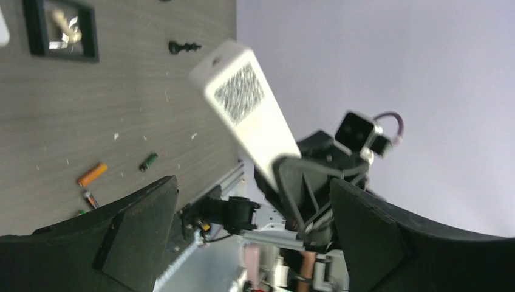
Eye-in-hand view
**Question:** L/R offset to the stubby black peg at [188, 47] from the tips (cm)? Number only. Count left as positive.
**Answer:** 12.9

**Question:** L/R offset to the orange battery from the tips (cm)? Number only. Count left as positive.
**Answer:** 22.2

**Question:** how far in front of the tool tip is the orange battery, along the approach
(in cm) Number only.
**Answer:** 12.1

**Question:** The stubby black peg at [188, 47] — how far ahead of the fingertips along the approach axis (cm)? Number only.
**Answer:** 39.1

